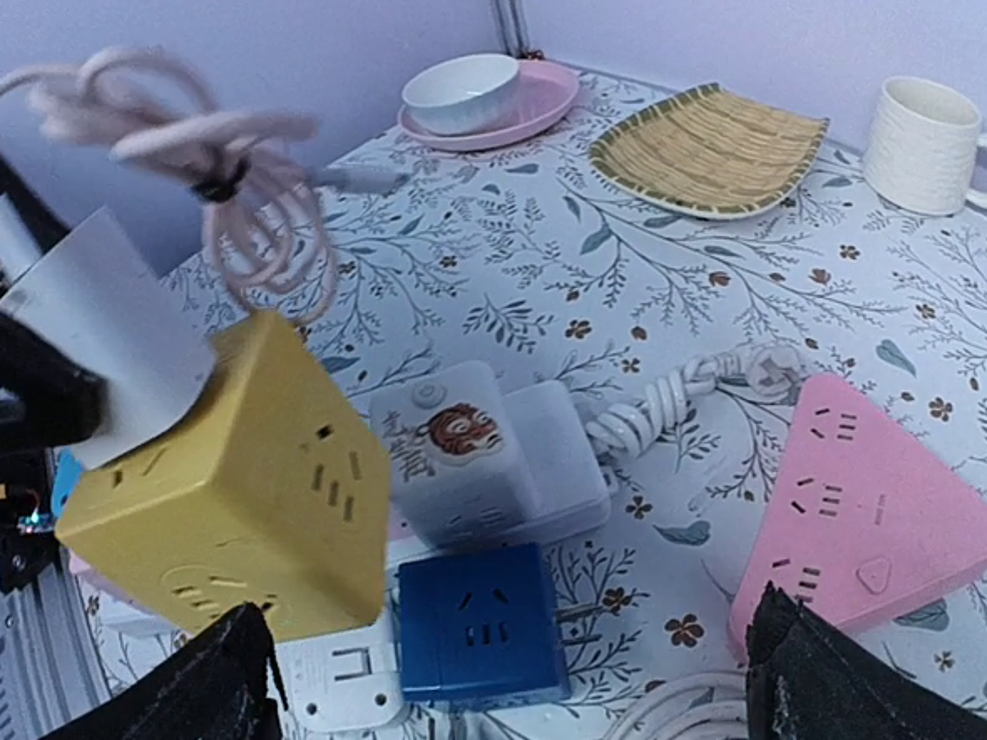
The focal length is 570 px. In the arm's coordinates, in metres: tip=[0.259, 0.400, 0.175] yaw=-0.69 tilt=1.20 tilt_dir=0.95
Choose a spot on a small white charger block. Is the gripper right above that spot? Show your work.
Small white charger block: pixel (556, 477)
Going straight down, the gripper lands at: (583, 721)
Gap right in the picture ~ -0.002 m
Gap up in the picture ~ 0.110 m
Picture right, in the arm's axes = (cos(yaw), sin(yaw)) = (cos(-0.69), sin(-0.69)) = (0.771, -0.637)
Picture up, in the arm's axes = (-sin(yaw), cos(yaw)) = (0.637, 0.771)
Move = gap right * picture right + gap up * picture up = -0.002 * (0.771, -0.637) + 0.110 * (0.637, 0.771) = (0.069, 0.086) m
Target = tip + move = (0.259, 0.400) + (0.069, 0.086) = (0.328, 0.486) m
Distance to move = sqrt(0.069**2 + 0.086**2) = 0.110 m
Lined up (within 0.02 m)? 0.110 >= 0.02, so no
